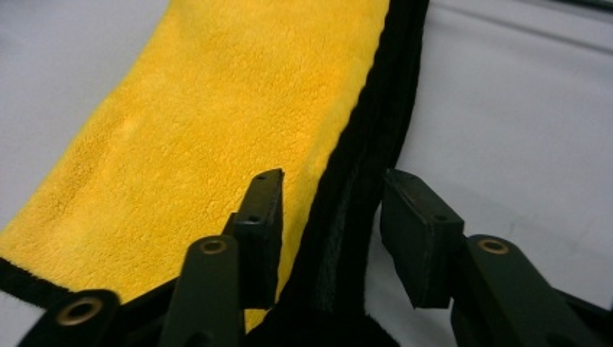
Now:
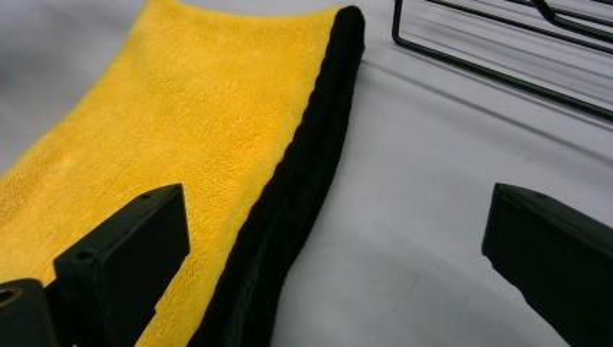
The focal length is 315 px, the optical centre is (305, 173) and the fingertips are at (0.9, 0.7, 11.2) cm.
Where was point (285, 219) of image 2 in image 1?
[366, 166]
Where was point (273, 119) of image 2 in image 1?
[338, 66]
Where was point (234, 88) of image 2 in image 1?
[292, 38]
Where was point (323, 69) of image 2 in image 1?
[392, 6]
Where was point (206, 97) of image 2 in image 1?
[263, 49]
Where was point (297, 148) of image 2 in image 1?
[372, 91]
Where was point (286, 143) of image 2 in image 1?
[359, 88]
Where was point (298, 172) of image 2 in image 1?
[375, 117]
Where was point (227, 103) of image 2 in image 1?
[286, 54]
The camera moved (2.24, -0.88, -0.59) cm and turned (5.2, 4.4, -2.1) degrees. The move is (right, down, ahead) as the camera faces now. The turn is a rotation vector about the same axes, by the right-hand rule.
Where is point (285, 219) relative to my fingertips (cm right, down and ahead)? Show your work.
In image 1: (366, 166)
Lens distortion: small
Corrected for the turn = (366, 166) rotated by (-5.2, -4.4, 2.1) degrees = (341, 196)
Disparity in x = 341 - 285 = 56 px
Pixels from centre = 341 - 305 = 36 px
Depth = (focal length * move right - pixels from centre * move ahead) / disparity = (315 * 2.24 - 36 * (-0.59)) / 56 = (705.6 - (-21.24)) / 56 = 726.84 / 56 = 13.0 cm
Right of the camera = (x - centre x) * depth / focal length = (285 - 305) * 13.0 / 315 = -0.8 cm
Down from the camera = (y - centre y) * depth / focal length = (219 - 173) * 13.0 / 315 = 1.9 cm
Offset = (right, down, depth) - fingertips = (-0.8, 1.9, 13.0) - (0.9, 0.7, 11.2) = (-1.7, 1.2, 1.8) cm
Between the fingers? maybe
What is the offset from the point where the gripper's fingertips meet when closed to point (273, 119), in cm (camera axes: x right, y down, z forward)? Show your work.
In image 1: (338, 66)
Lens distortion: small
Corrected for the turn = (338, 66) rotated by (-5.2, -4.4, 2.1) degrees = (316, 98)
Disparity in x = 316 - 273 = 43 px
Pixels from centre = 316 - 305 = 11 px
Depth = (focal length * move right - pixels from centre * move ahead) / disparity = (315 * 2.24 - 11 * (-0.59)) / 43 = (705.6 - (-6.49)) / 43 = 712.09 / 43 = 16.6 cm
Right of the camera = (x - centre x) * depth / focal length = (273 - 305) * 16.6 / 315 = -1.7 cm
Down from the camera = (y - centre y) * depth / focal length = (119 - 173) * 16.6 / 315 = -2.8 cm
Offset = (right, down, depth) - fingertips = (-1.7, -2.8, 16.6) - (0.9, 0.7, 11.2) = (-2.6, -3.5, 5.4) cm
Between the fingers? no
